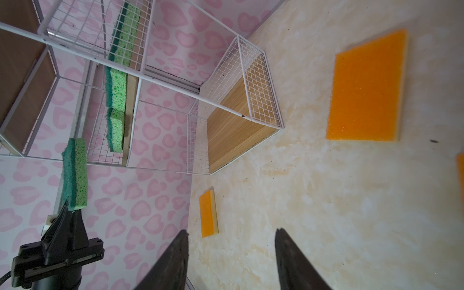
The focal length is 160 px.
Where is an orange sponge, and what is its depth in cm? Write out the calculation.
Location: (369, 67)
Edges: (361, 140), (371, 40)
Apparent span = √((371 - 361)² + (140 - 40)²) = 100 px
Physical span ≈ 11.3 cm
Depth = focal length × physical span / apparent span = 160 × 11.3 / 100 = 18.1 cm
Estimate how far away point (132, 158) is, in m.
0.643
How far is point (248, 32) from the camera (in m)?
0.482
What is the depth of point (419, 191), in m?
0.161
